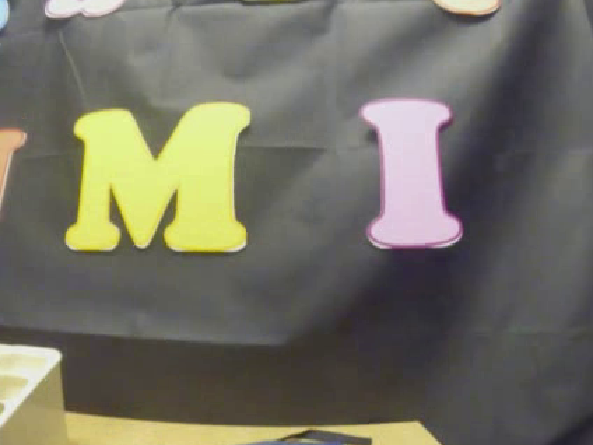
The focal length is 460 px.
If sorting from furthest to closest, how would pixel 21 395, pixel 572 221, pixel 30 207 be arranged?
pixel 30 207, pixel 572 221, pixel 21 395

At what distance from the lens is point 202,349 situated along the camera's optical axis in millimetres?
732

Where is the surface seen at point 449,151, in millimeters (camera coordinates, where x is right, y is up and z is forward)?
(259, 145, 753)

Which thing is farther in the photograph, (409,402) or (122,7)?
(122,7)

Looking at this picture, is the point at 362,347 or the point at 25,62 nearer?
the point at 362,347

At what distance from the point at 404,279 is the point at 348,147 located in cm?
26.7

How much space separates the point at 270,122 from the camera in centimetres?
80.2

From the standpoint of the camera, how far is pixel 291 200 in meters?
0.766

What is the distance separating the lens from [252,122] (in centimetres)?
80.5

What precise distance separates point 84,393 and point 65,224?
366 mm

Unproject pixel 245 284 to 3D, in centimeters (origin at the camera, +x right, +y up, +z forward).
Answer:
(-8.4, -11.4, 74.9)

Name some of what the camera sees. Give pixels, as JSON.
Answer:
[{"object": "black handle", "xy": [327, 435]}]

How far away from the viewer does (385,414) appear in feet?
2.480

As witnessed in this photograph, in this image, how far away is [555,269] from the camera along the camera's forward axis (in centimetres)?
72.3

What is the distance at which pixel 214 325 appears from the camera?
0.738 m

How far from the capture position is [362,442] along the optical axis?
670 mm

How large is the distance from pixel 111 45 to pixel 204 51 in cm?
21.4

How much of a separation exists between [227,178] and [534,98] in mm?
594
